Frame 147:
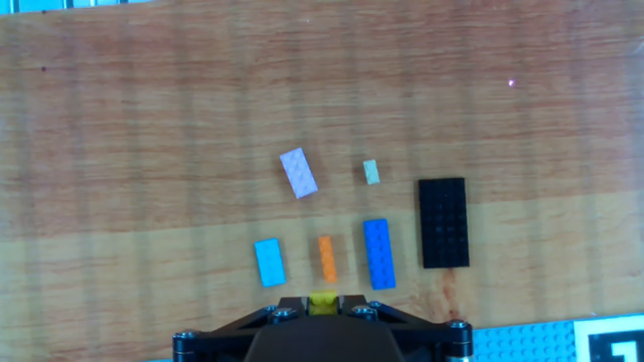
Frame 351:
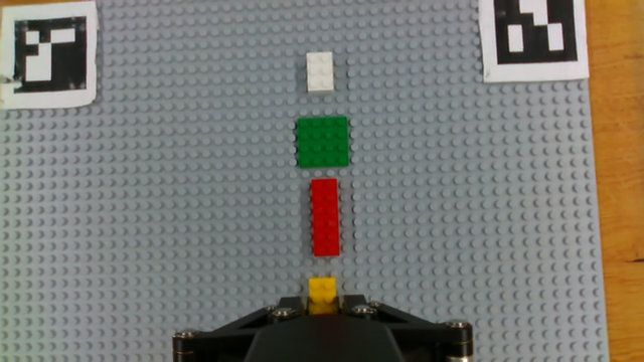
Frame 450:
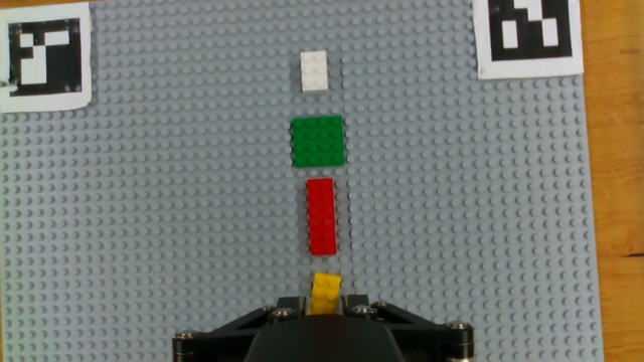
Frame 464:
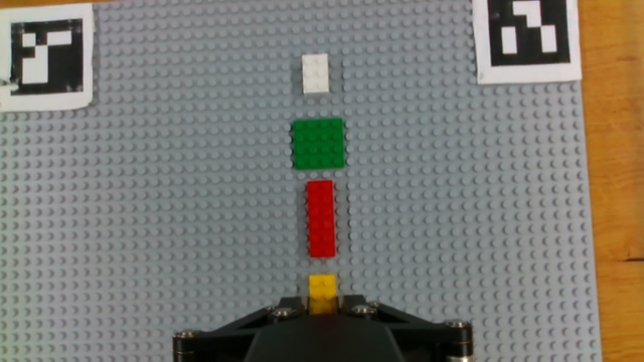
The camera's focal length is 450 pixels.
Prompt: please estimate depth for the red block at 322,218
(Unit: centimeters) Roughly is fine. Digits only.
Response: 28

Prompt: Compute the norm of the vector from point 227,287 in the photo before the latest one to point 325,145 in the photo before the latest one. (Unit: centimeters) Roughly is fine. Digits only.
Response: 11

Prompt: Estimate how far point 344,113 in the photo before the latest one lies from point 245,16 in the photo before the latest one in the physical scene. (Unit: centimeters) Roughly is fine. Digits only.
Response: 9

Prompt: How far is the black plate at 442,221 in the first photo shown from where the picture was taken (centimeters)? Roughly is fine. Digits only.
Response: 32

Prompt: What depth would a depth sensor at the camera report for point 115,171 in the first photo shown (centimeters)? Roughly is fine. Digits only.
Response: 33

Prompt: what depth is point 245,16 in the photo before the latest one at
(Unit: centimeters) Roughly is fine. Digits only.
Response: 30

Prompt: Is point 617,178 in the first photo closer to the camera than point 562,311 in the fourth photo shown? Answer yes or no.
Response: no

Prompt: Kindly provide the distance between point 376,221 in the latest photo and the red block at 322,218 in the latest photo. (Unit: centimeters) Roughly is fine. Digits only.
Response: 3

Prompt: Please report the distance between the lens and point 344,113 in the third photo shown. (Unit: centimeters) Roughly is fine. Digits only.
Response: 29

